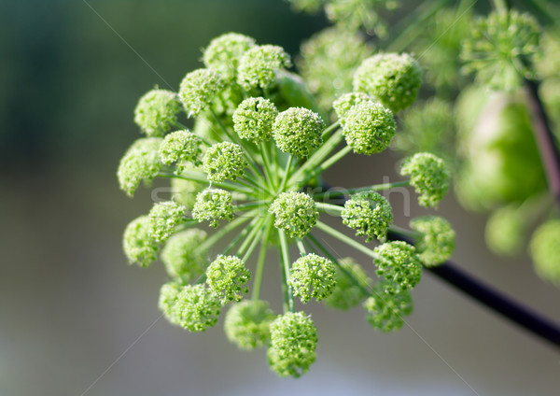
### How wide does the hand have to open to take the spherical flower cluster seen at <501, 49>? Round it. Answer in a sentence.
The physical width of the spherical flower cluster seen at <501, 49> comes out to 4cm.

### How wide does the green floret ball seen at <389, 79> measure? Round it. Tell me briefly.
The green floret ball seen at <389, 79> measures 2cm across.

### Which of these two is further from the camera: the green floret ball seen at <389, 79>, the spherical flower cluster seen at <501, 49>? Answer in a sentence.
Between the green floret ball seen at <389, 79> and the spherical flower cluster seen at <501, 49>, the greater distance from the camera belongs to the spherical flower cluster.

